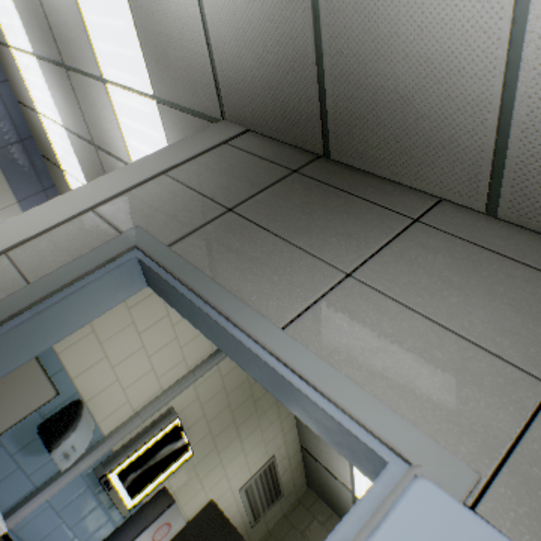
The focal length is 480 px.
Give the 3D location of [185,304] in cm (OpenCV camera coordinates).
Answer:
(-37, 13, 213)

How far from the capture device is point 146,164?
3018 mm

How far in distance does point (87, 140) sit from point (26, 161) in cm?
297

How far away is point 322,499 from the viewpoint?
6.37 metres

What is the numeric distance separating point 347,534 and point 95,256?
1.63 meters

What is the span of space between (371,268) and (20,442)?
2543 mm

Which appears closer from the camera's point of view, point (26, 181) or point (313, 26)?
point (313, 26)

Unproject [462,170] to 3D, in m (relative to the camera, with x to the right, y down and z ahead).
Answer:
(0.88, -0.47, 2.15)

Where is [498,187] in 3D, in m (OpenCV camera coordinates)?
(1.00, -0.38, 2.07)

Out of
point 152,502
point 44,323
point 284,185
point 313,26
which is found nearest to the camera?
point 44,323

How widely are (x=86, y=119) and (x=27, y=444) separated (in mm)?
3839

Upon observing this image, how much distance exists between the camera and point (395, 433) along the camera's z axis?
1472mm

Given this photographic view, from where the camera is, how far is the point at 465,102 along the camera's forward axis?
1.94m

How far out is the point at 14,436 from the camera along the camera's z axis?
10.3ft

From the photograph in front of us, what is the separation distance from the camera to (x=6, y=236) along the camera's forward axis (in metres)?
2.59

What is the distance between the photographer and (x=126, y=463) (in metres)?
3.82

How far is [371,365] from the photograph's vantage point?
1687 mm

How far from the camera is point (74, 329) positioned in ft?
7.50

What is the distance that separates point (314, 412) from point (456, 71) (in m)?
1.45

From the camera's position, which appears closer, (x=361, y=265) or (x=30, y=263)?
(x=361, y=265)

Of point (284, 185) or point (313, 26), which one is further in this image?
point (284, 185)

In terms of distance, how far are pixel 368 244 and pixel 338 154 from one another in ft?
2.49

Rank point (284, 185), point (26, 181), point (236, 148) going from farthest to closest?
point (26, 181)
point (236, 148)
point (284, 185)
